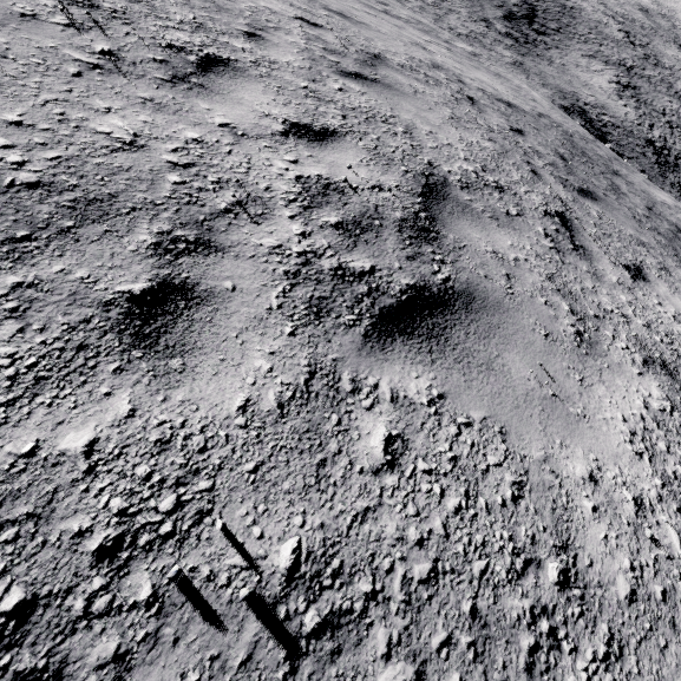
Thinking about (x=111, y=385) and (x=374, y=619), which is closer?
(x=374, y=619)

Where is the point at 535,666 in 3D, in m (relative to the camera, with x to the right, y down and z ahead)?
(0.65, 1.10, 1.24)

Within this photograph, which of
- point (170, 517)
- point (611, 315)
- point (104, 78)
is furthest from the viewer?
point (611, 315)

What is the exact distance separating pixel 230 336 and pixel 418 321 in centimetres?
107

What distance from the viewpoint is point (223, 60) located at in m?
3.38

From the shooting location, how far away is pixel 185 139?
239 centimetres

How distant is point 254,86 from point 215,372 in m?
2.96

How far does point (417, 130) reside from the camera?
4370mm

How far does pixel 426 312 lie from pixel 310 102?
259 cm

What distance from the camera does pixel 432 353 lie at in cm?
202

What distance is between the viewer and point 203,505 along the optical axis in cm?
115

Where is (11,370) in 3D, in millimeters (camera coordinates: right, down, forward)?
(-1044, 95, 1180)

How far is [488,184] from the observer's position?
4.25m

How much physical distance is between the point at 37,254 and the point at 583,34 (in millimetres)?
91192

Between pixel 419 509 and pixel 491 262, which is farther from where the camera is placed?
pixel 491 262

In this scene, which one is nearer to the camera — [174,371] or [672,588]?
[174,371]

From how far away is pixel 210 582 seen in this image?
1.04 m

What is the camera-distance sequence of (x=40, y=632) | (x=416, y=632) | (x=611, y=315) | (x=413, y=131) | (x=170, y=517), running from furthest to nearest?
(x=413, y=131) > (x=611, y=315) > (x=416, y=632) > (x=170, y=517) > (x=40, y=632)

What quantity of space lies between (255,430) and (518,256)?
292 centimetres

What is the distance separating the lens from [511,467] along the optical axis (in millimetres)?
1732

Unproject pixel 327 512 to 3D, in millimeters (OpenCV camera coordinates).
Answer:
(-45, 595, 1282)

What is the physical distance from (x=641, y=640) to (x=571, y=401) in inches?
46.3

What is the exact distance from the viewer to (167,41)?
316 centimetres
